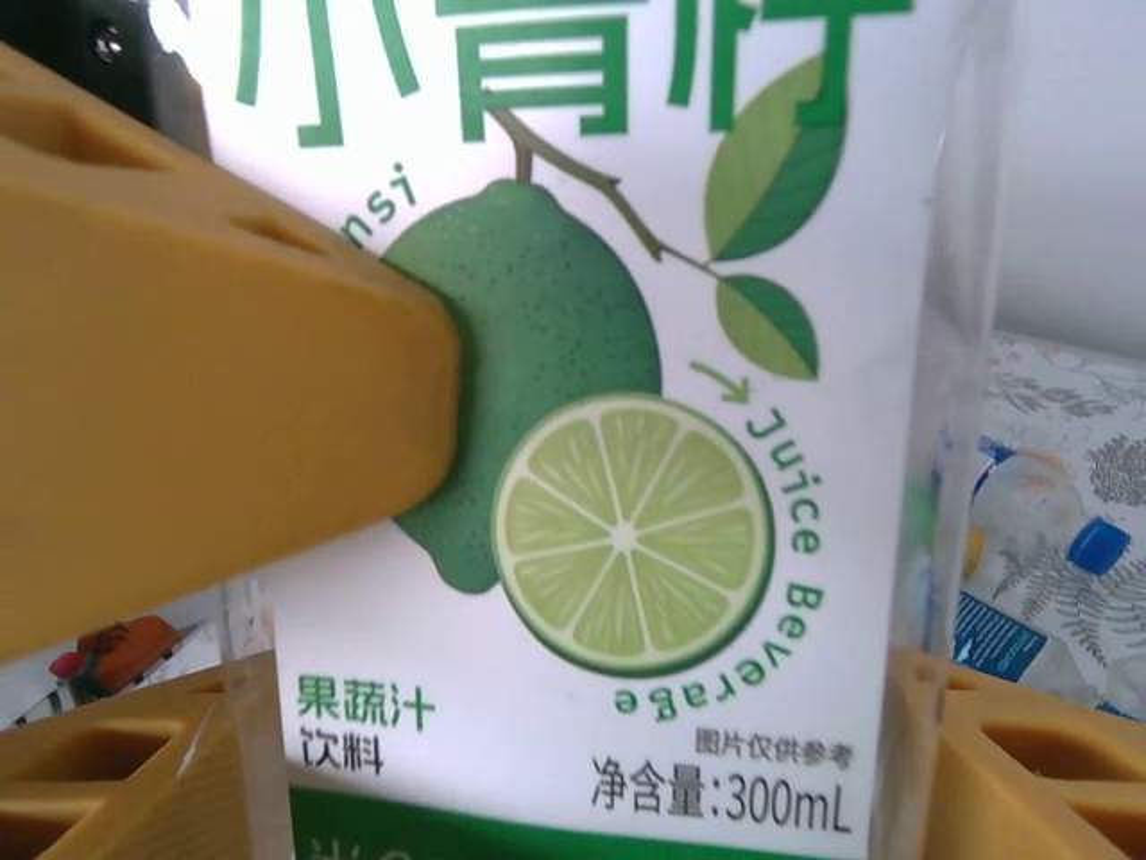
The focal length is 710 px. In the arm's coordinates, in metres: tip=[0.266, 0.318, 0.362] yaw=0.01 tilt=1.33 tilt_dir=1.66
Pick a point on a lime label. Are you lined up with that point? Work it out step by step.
Lime label: pixel (611, 649)
Spot straight below the gripper: (579, 685)
Gap right in the image ≈ 0.013 m
Gap up in the image ≈ -0.017 m, after correcting for the viewing angle (in raw pixels, the point is above the landing spot)
Image right, in the arm's axes = (cos(yaw), sin(yaw)) = (cos(0.01), sin(0.01)) = (1.000, 0.010)
Image up, in the arm's axes = (-sin(yaw), cos(yaw)) = (-0.010, 1.000)
Move = gap right · image right + gap up · image up = 0.013 · (1.000, 0.010) + (-0.017) · (-0.010, 1.000) = (0.013, -0.017) m
Target = tip + move = (0.266, 0.318) + (0.013, -0.017) = (0.279, 0.301) m
Length of the move = √(0.013² + (-0.017)²) = 0.021 m
Lined up (within 0.02 m)? 0.021 ≥ 0.02, so no
